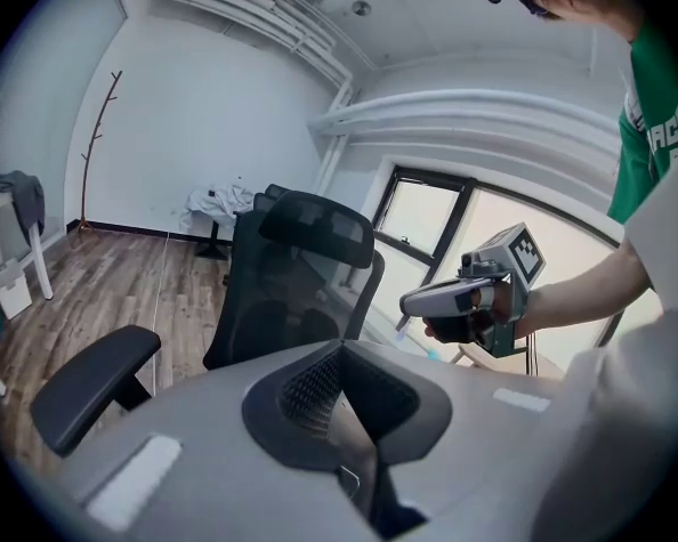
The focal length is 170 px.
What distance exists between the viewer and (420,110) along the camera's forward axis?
37.60 inches

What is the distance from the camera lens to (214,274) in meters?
1.518

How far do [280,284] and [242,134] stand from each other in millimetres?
2171

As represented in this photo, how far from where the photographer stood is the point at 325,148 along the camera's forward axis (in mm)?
2242

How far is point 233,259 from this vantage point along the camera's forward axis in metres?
0.475

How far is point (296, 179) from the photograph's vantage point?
7.299 ft

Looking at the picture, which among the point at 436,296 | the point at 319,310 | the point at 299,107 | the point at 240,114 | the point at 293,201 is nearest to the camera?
the point at 436,296

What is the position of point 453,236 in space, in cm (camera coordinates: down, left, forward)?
(-30.8, -107.6, 142.1)

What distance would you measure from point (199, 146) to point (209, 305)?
1.750 m

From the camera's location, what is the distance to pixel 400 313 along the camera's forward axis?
1.832 m

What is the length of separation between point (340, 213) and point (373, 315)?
163.8 cm

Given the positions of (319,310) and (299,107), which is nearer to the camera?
(319,310)

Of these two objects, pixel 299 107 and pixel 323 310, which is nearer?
pixel 323 310

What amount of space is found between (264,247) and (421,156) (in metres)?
1.688

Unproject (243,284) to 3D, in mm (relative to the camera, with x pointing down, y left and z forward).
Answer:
(43, 279, 469)

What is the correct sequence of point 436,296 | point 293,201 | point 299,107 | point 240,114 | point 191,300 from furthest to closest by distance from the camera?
point 299,107 > point 240,114 > point 191,300 > point 293,201 > point 436,296

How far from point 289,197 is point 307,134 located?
2.318 m

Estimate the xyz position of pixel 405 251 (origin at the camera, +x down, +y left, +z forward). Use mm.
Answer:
(-206, -727, 1795)

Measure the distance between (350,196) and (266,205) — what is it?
1.007 meters

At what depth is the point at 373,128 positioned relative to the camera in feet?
4.755

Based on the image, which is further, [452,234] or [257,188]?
[257,188]

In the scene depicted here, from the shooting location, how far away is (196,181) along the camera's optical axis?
150.8 centimetres

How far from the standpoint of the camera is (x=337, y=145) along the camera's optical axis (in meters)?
1.924
